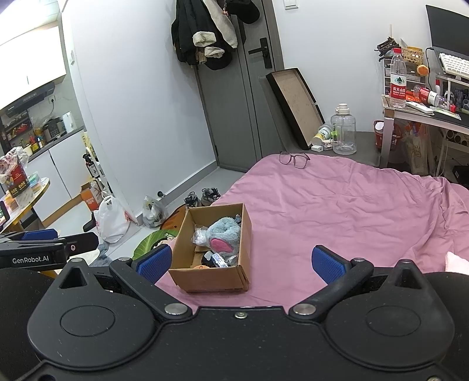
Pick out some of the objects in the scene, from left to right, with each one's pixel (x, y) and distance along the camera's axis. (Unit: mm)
cardboard box: [91, 195]; 1609 mm
white plastic bag: [112, 222]; 1342 mm
white plastic bag: [154, 213]; 1378 mm
cardboard box: [185, 256]; 504 mm
black jacket: [193, 17]; 1026 mm
blue plush toy: [223, 236]; 468 mm
black cap: [246, 11]; 977 mm
eyeglasses: [300, 160]; 826 mm
water bottle: [343, 134]; 878 mm
water bottle: [398, 68]; 512 mm

